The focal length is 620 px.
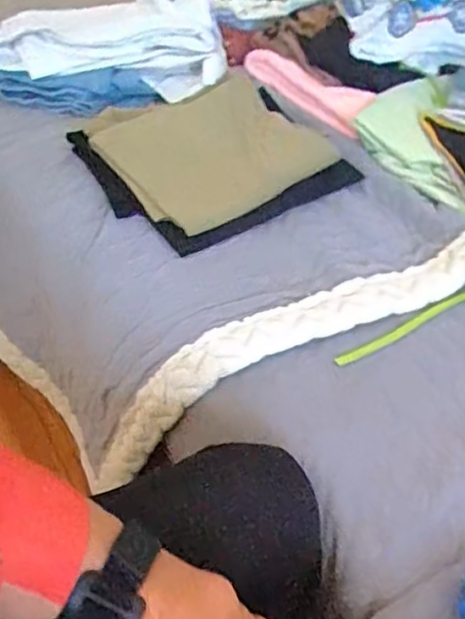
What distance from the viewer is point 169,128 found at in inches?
27.12

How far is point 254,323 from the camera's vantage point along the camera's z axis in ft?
1.777

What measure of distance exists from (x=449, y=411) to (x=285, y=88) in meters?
0.506

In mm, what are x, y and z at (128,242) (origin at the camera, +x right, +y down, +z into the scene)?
(-106, -68, 626)

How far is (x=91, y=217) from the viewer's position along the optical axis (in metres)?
0.654

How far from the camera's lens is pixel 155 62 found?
77.8cm

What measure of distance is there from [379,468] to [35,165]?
532 millimetres

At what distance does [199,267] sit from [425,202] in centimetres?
26.5

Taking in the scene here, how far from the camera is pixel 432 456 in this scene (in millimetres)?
465

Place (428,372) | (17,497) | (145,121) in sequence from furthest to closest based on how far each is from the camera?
1. (145,121)
2. (428,372)
3. (17,497)

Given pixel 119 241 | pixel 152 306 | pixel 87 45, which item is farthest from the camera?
pixel 87 45

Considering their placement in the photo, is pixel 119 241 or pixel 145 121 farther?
pixel 145 121

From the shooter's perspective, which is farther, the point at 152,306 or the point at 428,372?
the point at 152,306

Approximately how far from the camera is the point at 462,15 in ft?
2.640

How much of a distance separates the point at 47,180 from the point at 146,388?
1.018 feet

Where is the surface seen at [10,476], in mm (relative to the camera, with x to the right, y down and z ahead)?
(-111, 83, 305)

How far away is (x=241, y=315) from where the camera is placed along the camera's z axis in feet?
1.798

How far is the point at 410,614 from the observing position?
16.07 inches

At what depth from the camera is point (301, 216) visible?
65.6cm

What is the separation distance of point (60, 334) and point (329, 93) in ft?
1.497

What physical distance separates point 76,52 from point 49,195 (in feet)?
0.712

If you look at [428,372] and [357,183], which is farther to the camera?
[357,183]

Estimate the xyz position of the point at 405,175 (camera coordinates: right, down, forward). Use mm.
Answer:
(195, -152, 701)
